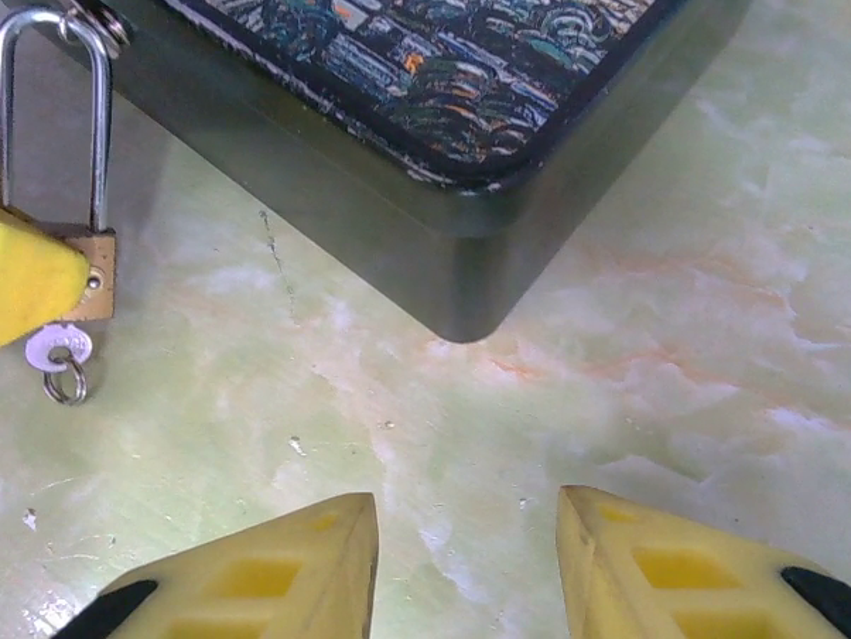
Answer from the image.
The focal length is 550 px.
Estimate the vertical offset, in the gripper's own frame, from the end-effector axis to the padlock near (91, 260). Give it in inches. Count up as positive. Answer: 0.8
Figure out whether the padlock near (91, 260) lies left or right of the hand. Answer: left
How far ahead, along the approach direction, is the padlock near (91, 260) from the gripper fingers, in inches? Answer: 2.8
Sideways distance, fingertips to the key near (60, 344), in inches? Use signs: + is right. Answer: -4.6
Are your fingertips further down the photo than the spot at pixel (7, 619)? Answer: no
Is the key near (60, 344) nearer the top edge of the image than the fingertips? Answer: yes
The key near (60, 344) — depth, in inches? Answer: 6.2
